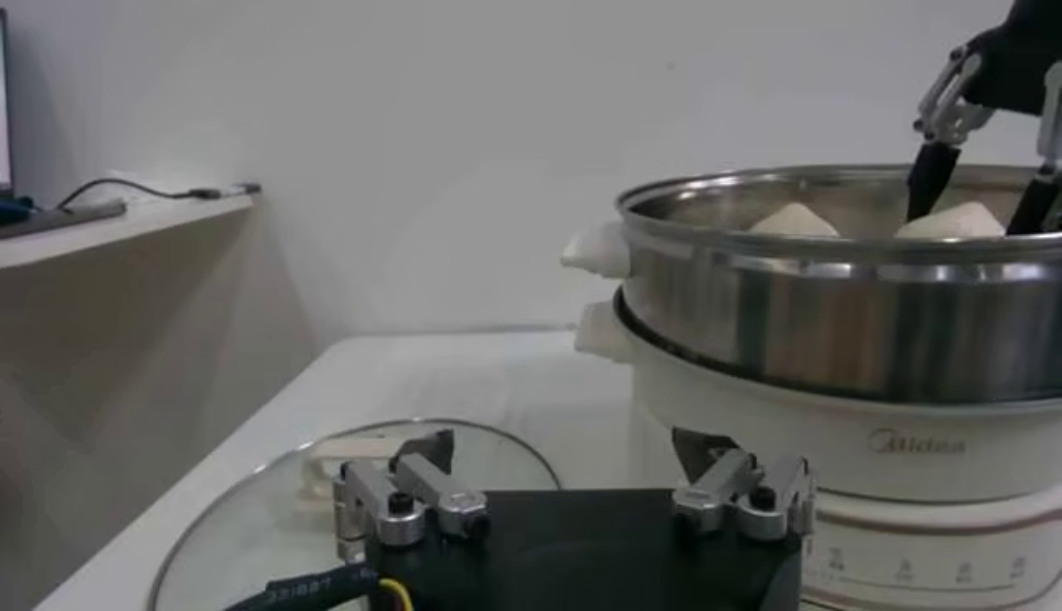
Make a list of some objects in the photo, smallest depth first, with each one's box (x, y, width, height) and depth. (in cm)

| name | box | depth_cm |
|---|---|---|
| white electric steamer pot | [564, 166, 498, 445] | 25.2 |
| glass pot lid | [148, 418, 413, 193] | 41.1 |
| white wall shelf | [0, 196, 254, 73] | 56.5 |

